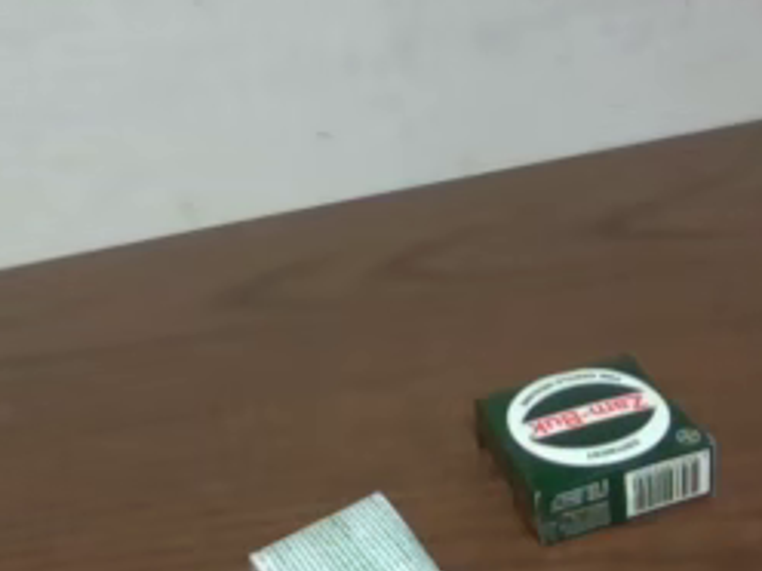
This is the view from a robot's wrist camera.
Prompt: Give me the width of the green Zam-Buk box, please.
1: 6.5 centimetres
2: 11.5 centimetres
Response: 1

